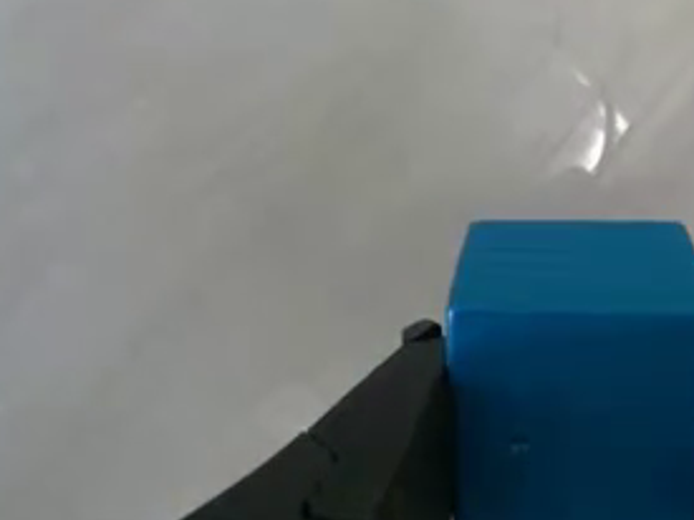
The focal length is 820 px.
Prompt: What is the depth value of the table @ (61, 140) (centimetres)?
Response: 21.7cm

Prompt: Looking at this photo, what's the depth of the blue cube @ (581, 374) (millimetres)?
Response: 92mm

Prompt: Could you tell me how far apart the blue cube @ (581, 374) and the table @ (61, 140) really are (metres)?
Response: 0.164m

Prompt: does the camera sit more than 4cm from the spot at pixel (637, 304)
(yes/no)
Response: yes

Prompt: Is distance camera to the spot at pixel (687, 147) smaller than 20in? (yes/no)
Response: yes

